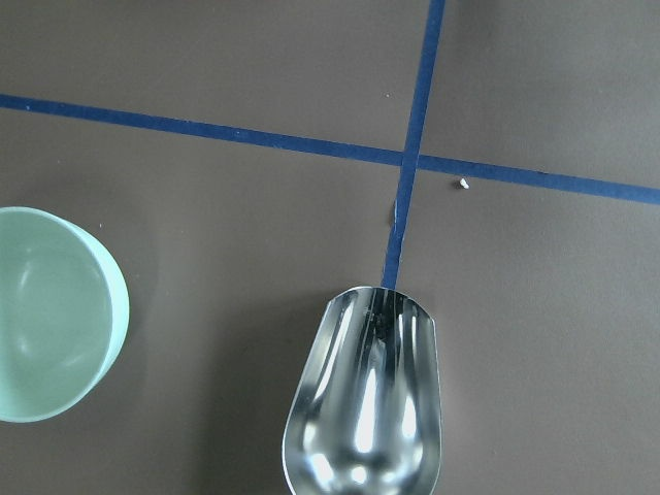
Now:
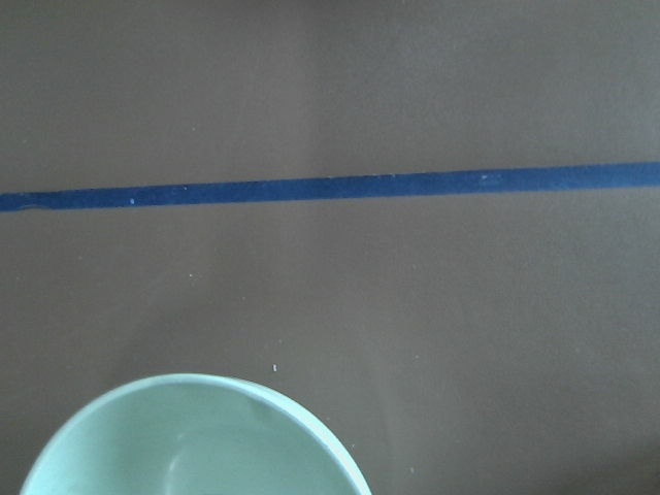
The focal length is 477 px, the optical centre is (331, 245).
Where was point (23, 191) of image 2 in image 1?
out of view
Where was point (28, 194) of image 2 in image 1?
out of view
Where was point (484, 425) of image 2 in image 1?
[210, 274]
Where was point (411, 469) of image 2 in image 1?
[167, 292]
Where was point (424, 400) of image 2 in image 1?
[181, 256]
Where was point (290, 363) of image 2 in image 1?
[109, 224]
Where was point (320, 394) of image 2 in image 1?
[124, 244]
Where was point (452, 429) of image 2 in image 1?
[193, 274]
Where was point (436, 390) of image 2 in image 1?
[189, 251]
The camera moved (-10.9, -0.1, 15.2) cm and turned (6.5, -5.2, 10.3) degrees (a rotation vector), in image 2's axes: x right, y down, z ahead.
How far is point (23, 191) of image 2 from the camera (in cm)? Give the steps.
Same point in image 1: out of view, so can't triangulate
Depth by eye ≈ 24.1 cm
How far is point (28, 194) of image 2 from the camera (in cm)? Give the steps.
Same point in image 1: out of view, so can't triangulate
Depth by eye ≈ 24.0 cm
